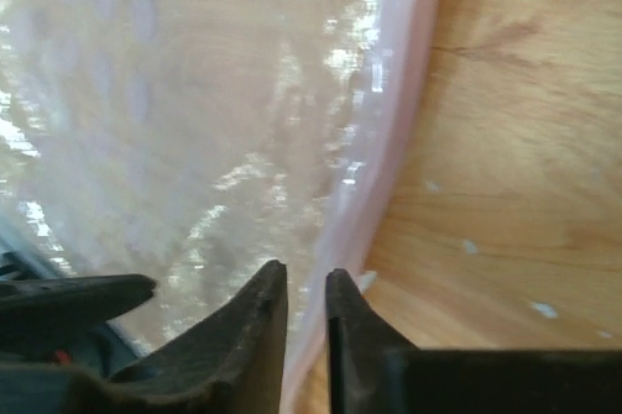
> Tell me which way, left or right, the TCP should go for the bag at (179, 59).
left
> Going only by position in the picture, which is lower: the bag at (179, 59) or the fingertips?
the fingertips
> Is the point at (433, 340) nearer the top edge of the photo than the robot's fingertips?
no
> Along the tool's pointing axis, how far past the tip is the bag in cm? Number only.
12.1
